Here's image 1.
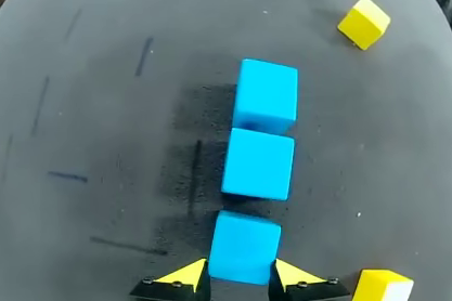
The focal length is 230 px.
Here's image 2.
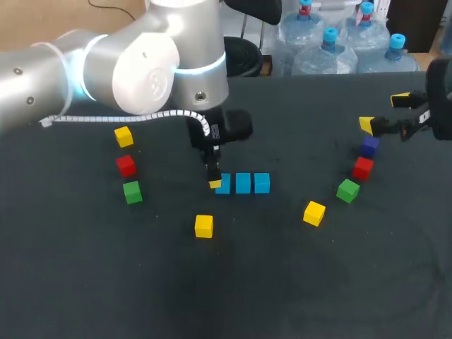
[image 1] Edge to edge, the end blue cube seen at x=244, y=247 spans 3.2 centimetres.
